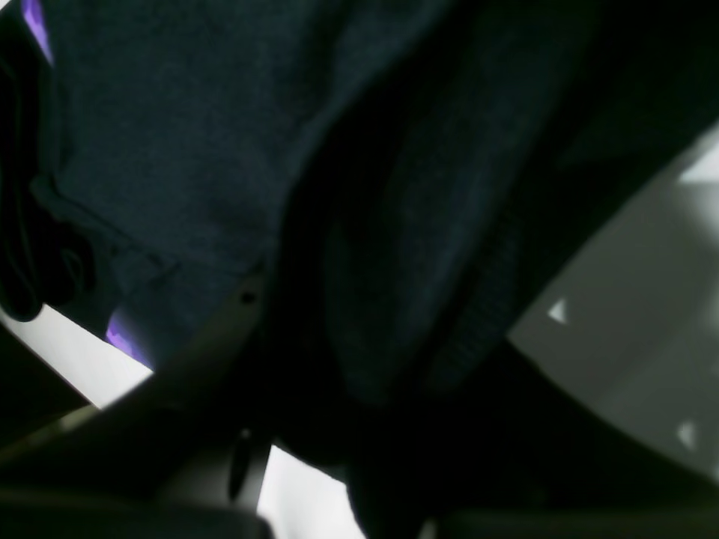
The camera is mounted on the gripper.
What depth does the camera see the spot at pixel (x=701, y=195) at (cm)? 7.3cm
Depth to the spot at pixel (x=642, y=399), please. Answer in cm. 8.9cm
How far is the spot at pixel (x=642, y=399) to the spot at pixel (x=144, y=395) (cm)? 9.7cm
Say the depth of the spot at pixel (x=183, y=375). Answer in cm. 6.4cm
Range to the spot at pixel (x=219, y=337) (cm)? 7.4cm
Does the spot at pixel (x=214, y=364) sit beyond the 10cm mark from the camera? Write 1 for yes and 0 for no. 0
What's the spatial distance between the spot at pixel (x=214, y=364) and the spot at pixel (x=219, y=337) (cm)? 0.8cm
